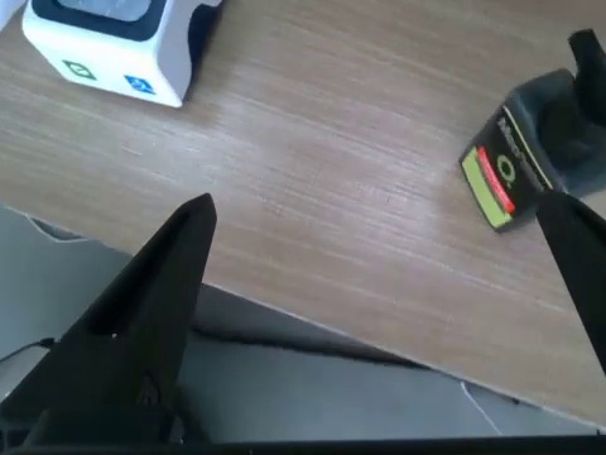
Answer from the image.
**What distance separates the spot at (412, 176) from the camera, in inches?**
Close to 11.6 inches.

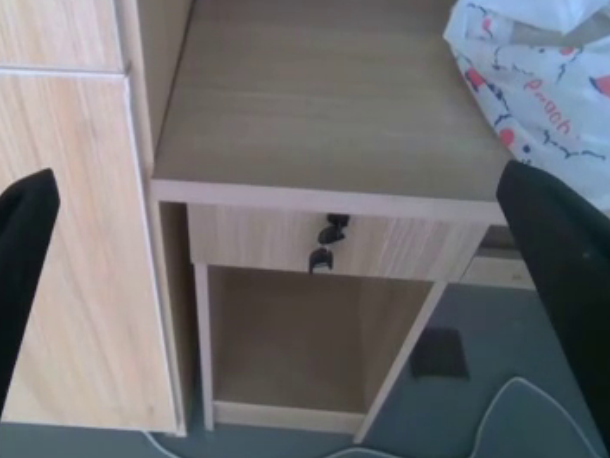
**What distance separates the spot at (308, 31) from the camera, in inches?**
Close to 25.5 inches.

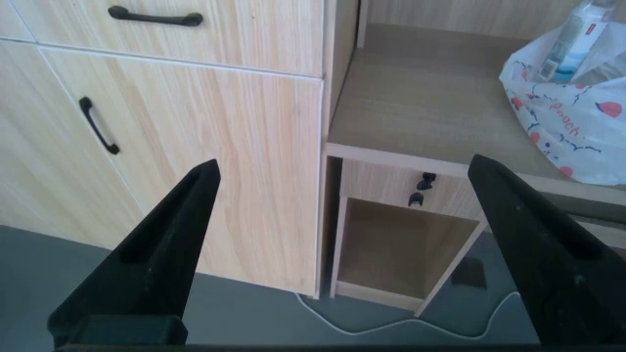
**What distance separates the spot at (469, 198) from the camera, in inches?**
Close to 21.5 inches.

